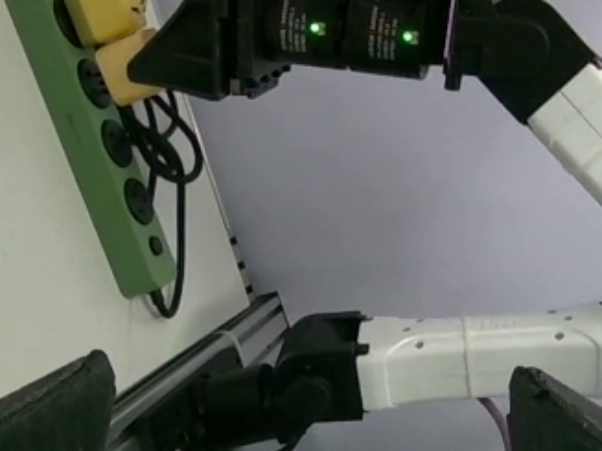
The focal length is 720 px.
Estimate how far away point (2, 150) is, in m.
0.449
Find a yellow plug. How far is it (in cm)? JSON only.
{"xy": [105, 2], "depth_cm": 49.6}
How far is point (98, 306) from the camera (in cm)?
50.7
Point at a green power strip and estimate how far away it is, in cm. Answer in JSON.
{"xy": [89, 126], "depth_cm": 50.7}
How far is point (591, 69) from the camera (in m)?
0.423
